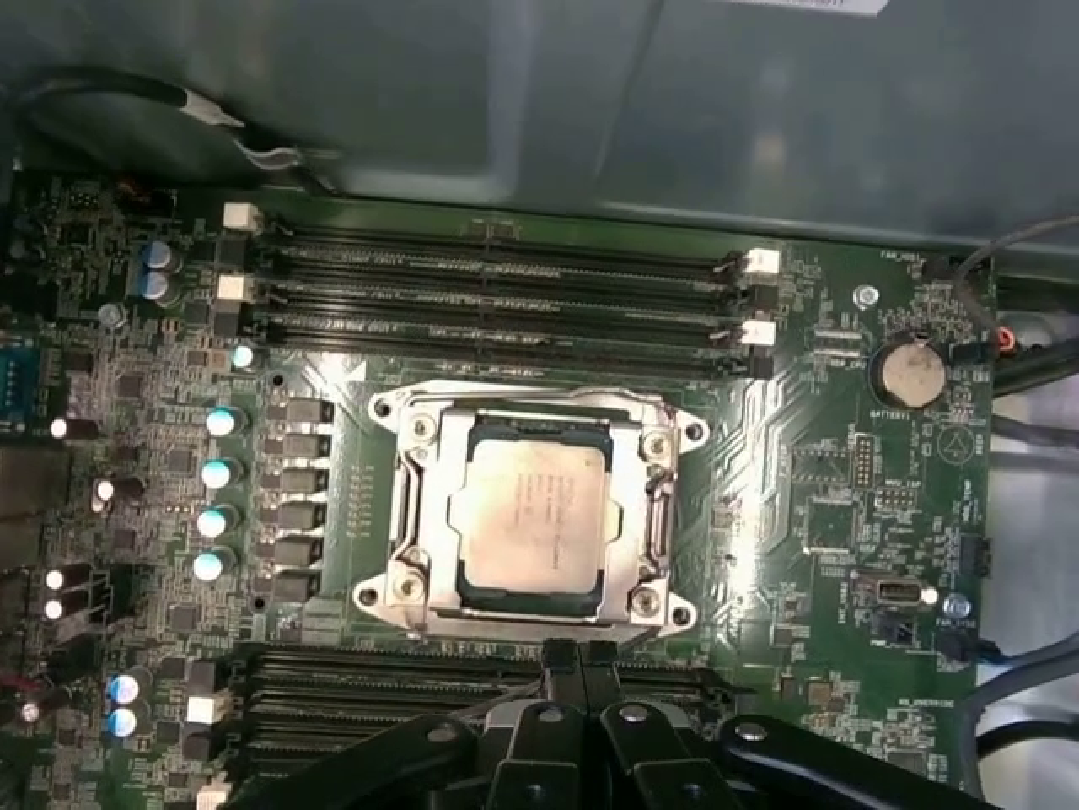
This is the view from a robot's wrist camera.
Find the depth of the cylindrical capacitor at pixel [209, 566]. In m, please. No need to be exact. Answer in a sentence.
The cylindrical capacitor at pixel [209, 566] sits about 0.19 meters away.
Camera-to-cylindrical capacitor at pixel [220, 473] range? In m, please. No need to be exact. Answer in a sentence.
I'd estimate 0.19 meters.
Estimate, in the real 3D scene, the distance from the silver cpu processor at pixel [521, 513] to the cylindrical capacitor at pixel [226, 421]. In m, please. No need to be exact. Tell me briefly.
Estimated: 0.09 meters.
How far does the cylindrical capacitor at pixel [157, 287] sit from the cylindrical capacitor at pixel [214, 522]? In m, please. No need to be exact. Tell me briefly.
roughly 0.07 meters
